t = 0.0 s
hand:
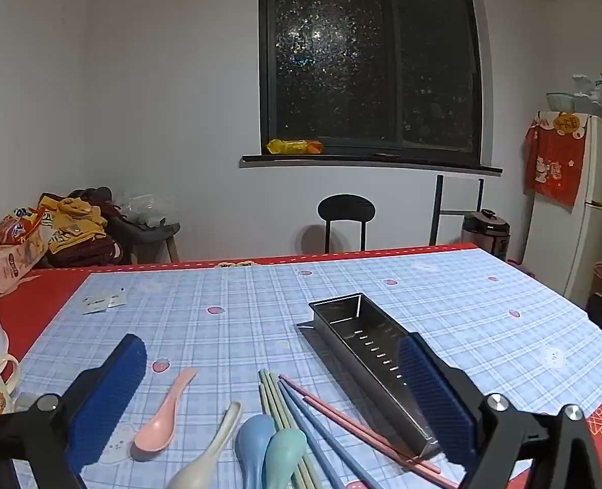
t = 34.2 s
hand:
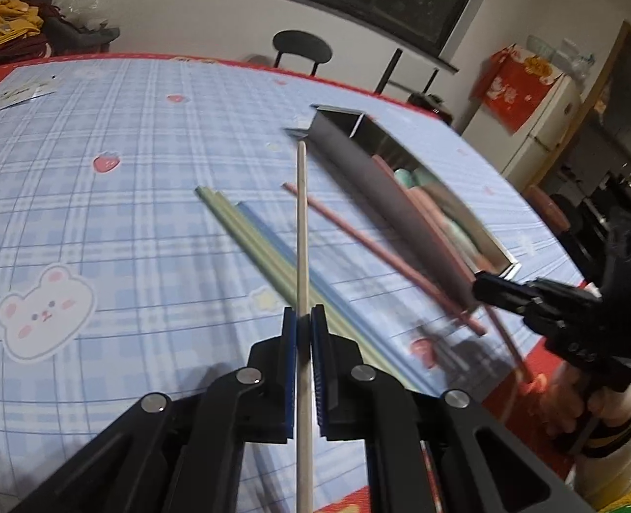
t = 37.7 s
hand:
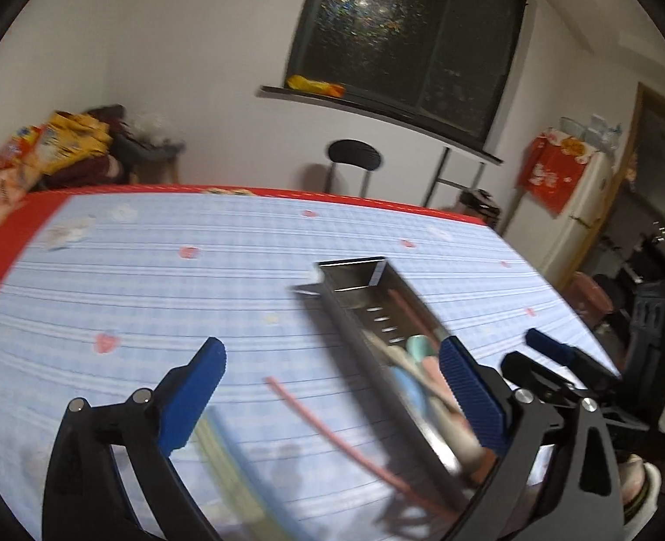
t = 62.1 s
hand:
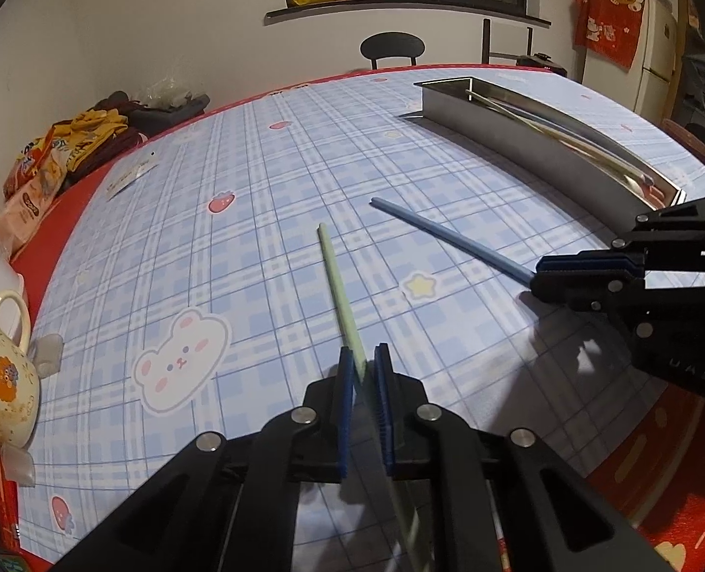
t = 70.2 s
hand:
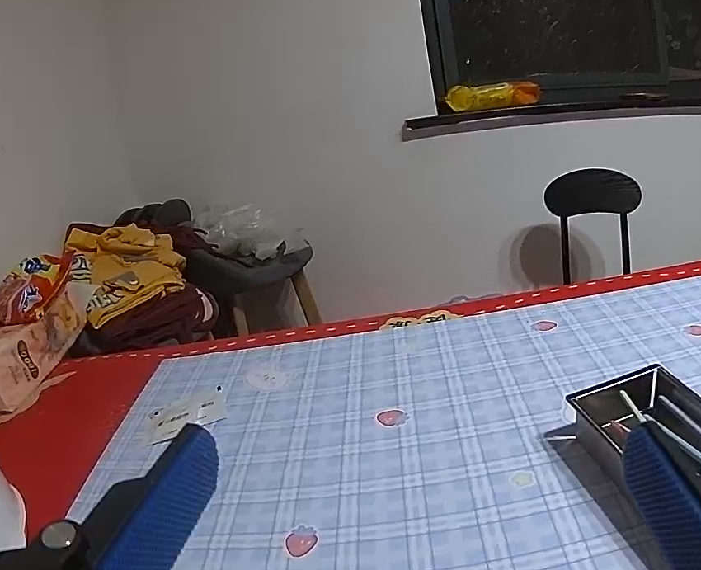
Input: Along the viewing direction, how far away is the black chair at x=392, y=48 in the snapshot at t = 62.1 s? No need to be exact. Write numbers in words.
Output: eighty-eight centimetres
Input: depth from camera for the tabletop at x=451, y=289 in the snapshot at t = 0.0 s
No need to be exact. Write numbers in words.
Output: fifty-nine centimetres
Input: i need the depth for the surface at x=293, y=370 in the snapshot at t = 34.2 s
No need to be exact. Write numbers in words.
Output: nine centimetres
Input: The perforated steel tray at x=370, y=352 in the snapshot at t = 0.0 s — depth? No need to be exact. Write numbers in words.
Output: forty-two centimetres
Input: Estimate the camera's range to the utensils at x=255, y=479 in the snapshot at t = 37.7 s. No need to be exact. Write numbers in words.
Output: fourteen centimetres
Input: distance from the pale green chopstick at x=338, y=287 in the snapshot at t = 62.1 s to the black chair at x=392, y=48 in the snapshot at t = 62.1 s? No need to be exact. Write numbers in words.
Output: one hundred sixteen centimetres
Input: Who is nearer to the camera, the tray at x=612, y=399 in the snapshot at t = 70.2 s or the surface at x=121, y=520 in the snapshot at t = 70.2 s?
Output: the surface at x=121, y=520 in the snapshot at t = 70.2 s
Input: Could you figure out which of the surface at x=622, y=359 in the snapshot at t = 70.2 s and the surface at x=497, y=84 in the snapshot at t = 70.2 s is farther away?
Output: the surface at x=497, y=84 in the snapshot at t = 70.2 s
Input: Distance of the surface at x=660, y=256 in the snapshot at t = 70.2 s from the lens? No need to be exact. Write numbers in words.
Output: one hundred thirty-six centimetres
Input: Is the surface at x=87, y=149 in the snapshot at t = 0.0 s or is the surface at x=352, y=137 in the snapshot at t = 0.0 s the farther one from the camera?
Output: the surface at x=352, y=137 in the snapshot at t = 0.0 s
